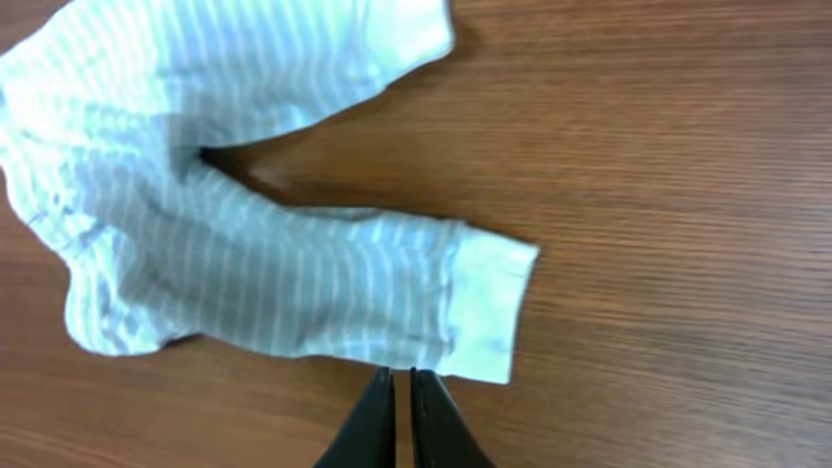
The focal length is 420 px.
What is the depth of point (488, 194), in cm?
18.9
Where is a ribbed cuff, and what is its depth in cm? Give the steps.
Location: (495, 259)
Endpoints: (468, 377), (500, 236)
Size in pixels = sqrt((500 - 468)^2 + (377 - 236)^2) = 145 px
Actual size: about 7.1 cm
Distance = focal length * actual size / size in pixels = 420 * 7.1 / 145 = 20.6 cm
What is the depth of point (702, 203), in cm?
16.7
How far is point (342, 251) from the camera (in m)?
0.212
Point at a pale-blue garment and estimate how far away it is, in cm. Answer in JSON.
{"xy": [146, 79], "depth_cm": 21.8}
